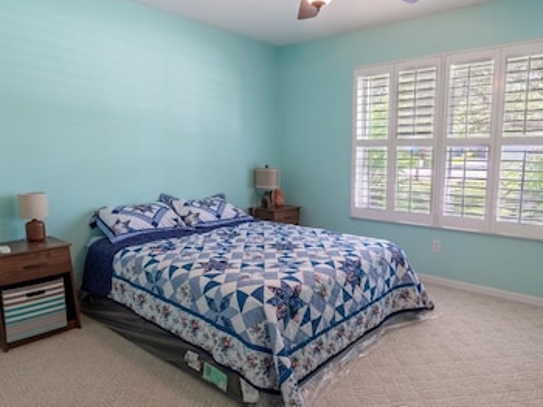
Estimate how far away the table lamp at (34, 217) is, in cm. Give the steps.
Edges: (31, 192), (36, 242)
Actual span ≈ 35.2 cm
Span in pixels = √((36 - 31)² + (242 - 192)²) = 50 px
Focal length ≈ 390 px
Distance = focal length · actual span / span in pixels = 390 · 35.2 / 50 = 274.6 cm
